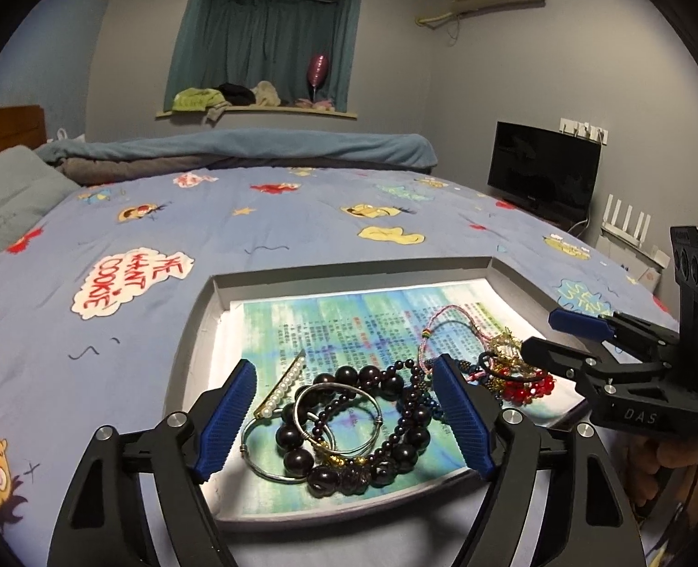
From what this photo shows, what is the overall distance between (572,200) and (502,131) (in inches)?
24.69

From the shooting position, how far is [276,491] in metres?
0.102

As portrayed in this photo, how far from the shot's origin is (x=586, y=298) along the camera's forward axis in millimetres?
296

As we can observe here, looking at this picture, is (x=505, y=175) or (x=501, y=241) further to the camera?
(x=505, y=175)

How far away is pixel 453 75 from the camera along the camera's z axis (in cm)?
177.2

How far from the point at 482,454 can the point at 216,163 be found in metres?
1.109

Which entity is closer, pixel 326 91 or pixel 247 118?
pixel 247 118

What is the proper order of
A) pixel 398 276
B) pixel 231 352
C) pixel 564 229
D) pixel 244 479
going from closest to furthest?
pixel 244 479
pixel 231 352
pixel 398 276
pixel 564 229

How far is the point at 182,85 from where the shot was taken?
58.03 inches

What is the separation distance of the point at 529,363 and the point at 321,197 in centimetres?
54.1

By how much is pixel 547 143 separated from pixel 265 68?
7.971 ft

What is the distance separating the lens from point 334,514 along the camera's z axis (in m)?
0.075

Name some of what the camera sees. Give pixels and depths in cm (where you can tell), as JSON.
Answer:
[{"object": "dark bead bracelets", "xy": [368, 426]}, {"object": "paper-lined tray", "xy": [346, 268], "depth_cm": 24.9}]

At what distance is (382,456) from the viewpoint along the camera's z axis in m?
0.116

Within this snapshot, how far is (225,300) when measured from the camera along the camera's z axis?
22.6 centimetres

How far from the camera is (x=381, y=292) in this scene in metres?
0.259

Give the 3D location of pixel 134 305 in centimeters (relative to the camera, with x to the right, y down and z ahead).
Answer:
(-20.5, 2.0, 21.2)

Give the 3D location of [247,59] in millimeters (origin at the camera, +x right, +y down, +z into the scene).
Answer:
(-934, -2108, 1884)
